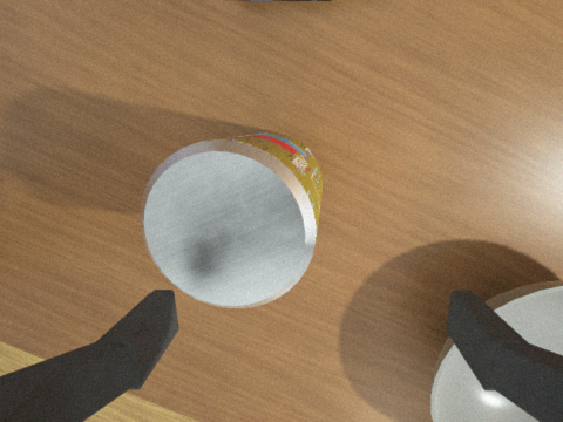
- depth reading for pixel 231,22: 8.1 inches
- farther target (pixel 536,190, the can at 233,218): pixel 536,190
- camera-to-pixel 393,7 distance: 7.4 inches
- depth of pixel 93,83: 9.2 inches
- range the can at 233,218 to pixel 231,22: 6.0 inches
